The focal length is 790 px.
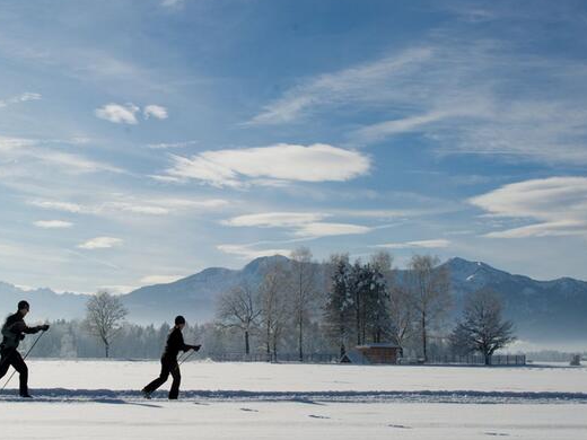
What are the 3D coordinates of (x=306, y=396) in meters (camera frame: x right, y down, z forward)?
(0.29, 4.26, 19.12)

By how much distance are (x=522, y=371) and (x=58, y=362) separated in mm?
34971

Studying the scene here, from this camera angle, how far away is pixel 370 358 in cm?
7644

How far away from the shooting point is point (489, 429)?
40.0 ft

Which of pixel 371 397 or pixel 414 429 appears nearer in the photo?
pixel 414 429

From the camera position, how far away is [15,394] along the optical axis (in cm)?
1799

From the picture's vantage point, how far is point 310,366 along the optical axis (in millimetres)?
61983

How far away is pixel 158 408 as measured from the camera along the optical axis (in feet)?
47.9

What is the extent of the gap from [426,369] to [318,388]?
35.5m

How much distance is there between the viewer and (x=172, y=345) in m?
17.6

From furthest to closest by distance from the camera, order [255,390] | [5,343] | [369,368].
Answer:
[369,368]
[255,390]
[5,343]

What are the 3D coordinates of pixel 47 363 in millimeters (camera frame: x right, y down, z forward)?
(-17508, 10306, 55168)

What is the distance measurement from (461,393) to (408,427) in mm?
10134

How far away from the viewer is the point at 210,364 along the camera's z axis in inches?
2323

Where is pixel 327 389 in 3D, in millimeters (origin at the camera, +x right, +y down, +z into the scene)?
(937, 4747, 22190)

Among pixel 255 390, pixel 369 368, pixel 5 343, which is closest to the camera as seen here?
pixel 5 343

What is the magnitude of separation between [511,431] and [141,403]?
764cm

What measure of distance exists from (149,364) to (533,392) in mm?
38114

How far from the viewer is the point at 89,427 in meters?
11.1

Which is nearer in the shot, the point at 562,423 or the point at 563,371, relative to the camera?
the point at 562,423

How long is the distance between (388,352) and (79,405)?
64.3 metres

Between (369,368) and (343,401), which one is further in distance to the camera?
(369,368)

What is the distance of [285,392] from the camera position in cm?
2057
